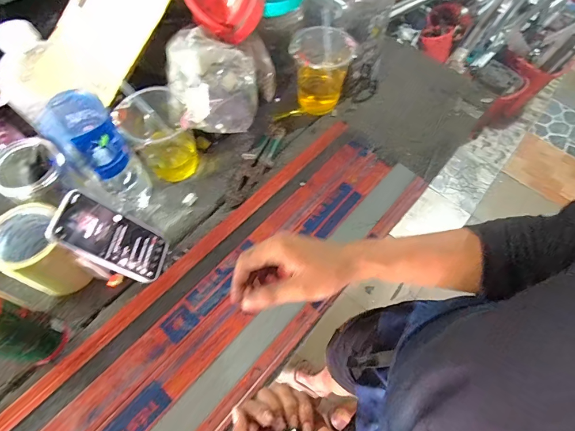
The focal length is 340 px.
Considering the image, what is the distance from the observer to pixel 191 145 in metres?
0.635

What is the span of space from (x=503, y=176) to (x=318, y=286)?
2.084 metres

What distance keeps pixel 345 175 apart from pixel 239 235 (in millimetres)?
223

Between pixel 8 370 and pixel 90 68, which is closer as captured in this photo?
pixel 8 370

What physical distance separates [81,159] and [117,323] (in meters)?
0.240

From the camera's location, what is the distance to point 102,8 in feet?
2.078

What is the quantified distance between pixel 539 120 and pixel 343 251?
2.534 m

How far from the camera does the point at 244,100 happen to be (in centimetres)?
60.4

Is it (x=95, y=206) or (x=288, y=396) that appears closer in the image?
(x=288, y=396)

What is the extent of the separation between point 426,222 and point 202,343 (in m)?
1.546

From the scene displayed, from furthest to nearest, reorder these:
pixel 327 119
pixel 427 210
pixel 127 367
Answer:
pixel 427 210 → pixel 327 119 → pixel 127 367

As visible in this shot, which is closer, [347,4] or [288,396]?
[288,396]

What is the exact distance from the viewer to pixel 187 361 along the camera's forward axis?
1.573 ft

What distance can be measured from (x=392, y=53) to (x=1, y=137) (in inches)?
31.88

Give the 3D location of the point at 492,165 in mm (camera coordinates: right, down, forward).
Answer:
(1265, -308, 2096)

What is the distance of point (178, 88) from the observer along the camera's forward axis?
56.7cm

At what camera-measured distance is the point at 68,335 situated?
482 mm

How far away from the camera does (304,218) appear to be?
59.6 centimetres

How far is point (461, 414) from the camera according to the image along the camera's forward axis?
26.0cm

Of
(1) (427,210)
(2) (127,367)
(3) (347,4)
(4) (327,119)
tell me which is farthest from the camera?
(1) (427,210)

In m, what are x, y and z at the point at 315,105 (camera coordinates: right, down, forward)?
(0.060, -0.232, 0.722)

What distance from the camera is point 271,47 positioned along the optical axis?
74.5 centimetres

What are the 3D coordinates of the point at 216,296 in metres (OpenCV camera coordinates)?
(-0.105, 0.121, 0.508)
